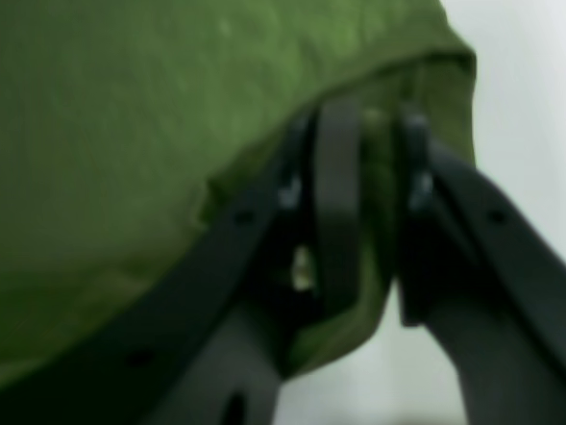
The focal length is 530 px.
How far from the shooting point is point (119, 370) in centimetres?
6.1

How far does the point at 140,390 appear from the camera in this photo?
0.058 m

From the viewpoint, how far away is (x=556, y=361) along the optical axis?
0.179 feet

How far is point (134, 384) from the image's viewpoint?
0.194ft

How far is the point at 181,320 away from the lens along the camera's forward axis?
0.068 meters
